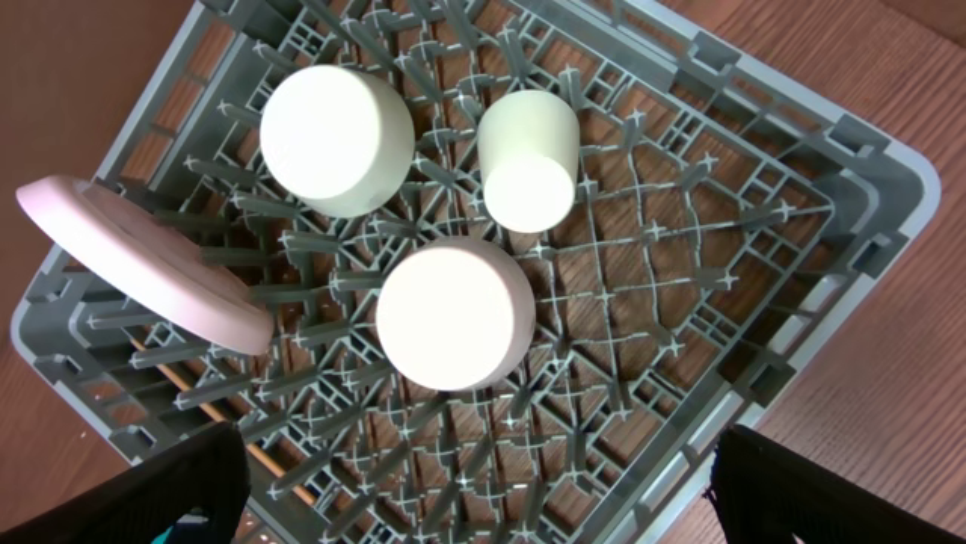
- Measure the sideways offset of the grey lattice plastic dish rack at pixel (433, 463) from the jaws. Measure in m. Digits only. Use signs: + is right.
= -0.040
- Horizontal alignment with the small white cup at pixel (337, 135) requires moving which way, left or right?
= left
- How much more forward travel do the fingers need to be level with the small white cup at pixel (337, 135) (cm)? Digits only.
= 29.1
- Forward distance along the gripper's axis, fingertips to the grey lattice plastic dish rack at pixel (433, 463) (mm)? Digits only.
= 242
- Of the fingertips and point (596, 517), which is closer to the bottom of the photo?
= point (596, 517)
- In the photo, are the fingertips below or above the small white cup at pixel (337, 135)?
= below
